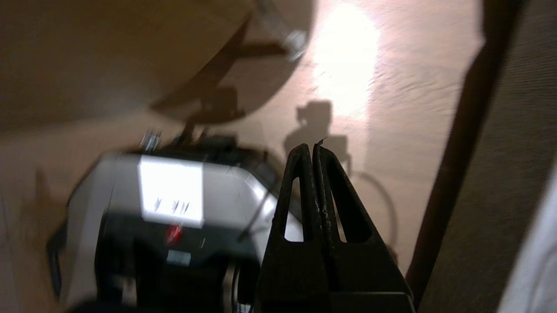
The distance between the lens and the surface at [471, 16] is 55.7cm.
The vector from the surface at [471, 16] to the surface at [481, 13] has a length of 2.1cm.
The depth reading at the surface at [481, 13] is 55.5cm.
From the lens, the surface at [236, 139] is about 72.4cm away.
